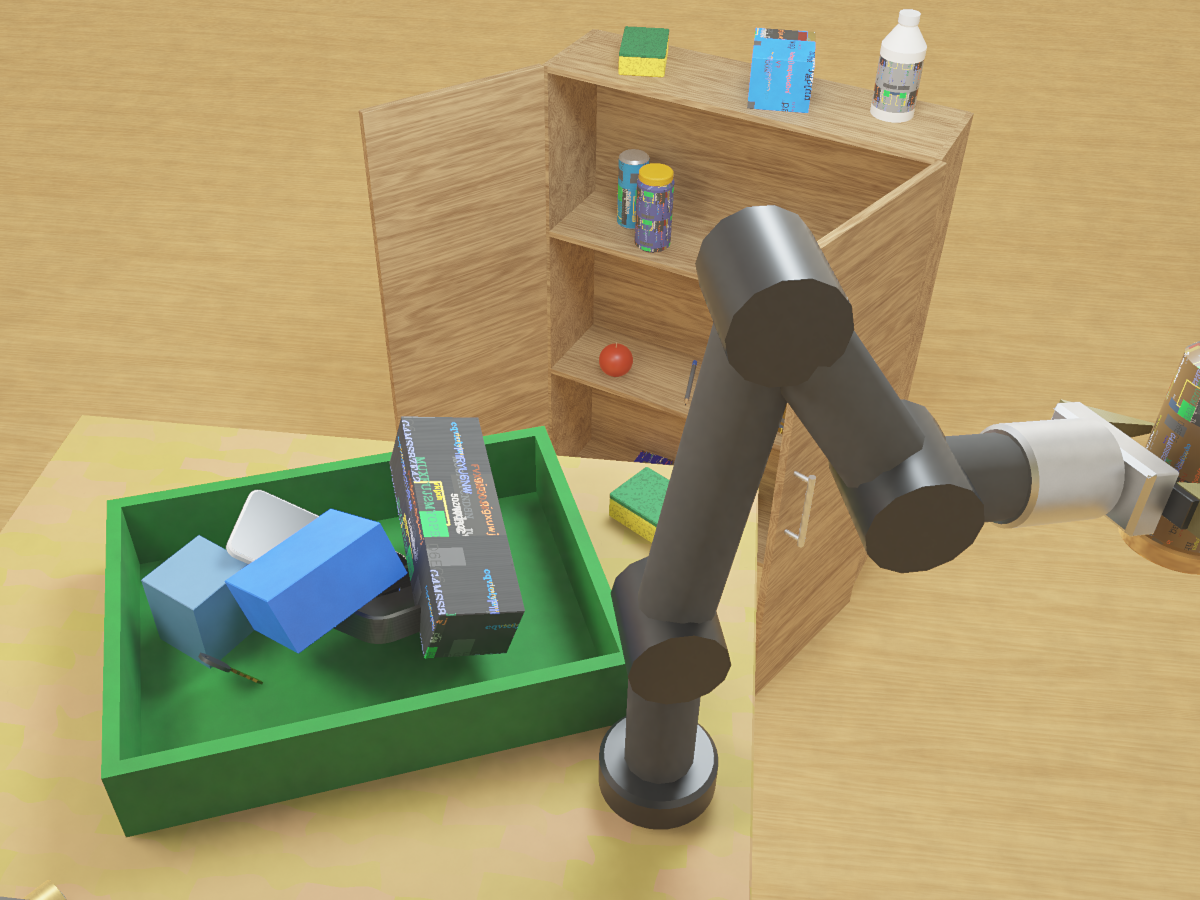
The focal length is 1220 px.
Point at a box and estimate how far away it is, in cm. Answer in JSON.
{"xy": [454, 538], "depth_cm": 98.7}
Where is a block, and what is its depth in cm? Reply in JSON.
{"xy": [197, 601], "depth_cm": 98.5}
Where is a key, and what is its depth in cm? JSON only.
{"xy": [225, 667], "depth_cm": 98.7}
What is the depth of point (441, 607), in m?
0.939
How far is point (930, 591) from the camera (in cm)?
236.2
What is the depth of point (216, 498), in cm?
109.6
